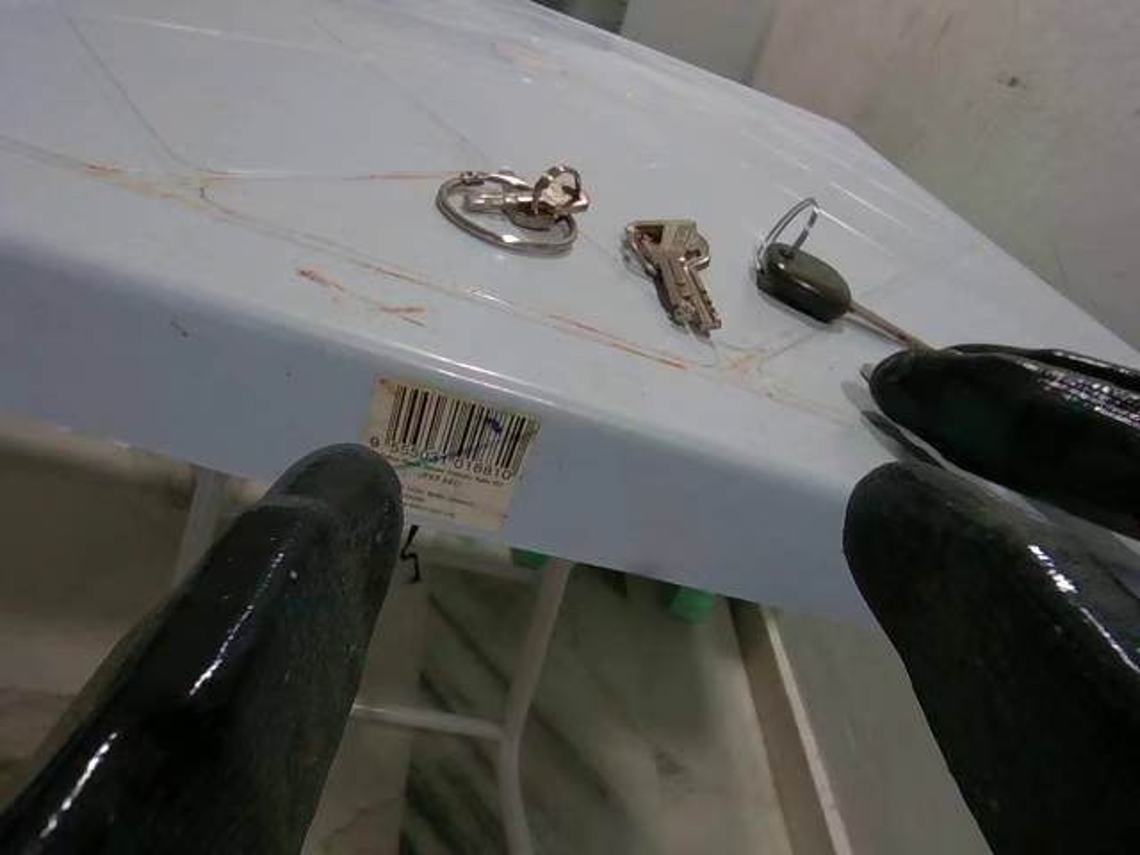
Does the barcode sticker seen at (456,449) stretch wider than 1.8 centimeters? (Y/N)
Y.
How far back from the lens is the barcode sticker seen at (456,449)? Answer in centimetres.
15.9 centimeters.
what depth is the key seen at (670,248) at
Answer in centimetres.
23.4 centimeters.
